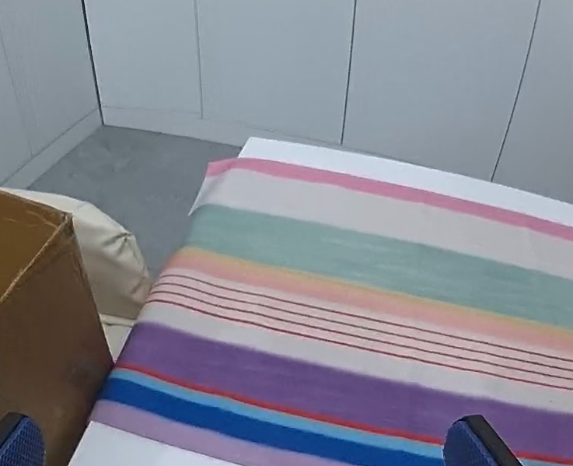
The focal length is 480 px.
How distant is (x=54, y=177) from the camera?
1404mm

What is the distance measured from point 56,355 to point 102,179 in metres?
1.197

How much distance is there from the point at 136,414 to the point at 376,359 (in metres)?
0.217

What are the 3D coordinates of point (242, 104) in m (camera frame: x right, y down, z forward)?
(-0.133, -0.403, 1.453)

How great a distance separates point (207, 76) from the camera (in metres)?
1.423

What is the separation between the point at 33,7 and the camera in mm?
1163

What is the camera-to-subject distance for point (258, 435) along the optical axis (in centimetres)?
35.4

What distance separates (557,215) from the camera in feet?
2.001

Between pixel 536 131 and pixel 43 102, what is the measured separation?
57.73 inches

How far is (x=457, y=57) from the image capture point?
1.142 metres

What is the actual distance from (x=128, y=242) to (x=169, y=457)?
22.3 cm

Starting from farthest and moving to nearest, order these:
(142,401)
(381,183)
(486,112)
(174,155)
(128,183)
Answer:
(174,155)
(128,183)
(486,112)
(381,183)
(142,401)

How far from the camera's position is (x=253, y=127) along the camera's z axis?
1494 mm

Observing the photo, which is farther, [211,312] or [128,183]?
[128,183]

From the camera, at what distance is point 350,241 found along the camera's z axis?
535 mm

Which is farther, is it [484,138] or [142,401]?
[484,138]

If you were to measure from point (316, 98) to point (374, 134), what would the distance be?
0.200m

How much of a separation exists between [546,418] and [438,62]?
1022 millimetres

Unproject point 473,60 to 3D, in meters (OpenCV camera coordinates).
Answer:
(0.494, -0.458, 1.129)

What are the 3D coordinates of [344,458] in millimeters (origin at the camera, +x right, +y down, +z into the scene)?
(48, 174, 342)

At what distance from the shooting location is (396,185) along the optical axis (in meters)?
0.628

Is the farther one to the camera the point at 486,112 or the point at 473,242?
the point at 486,112

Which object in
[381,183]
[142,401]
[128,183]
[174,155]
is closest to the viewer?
[142,401]
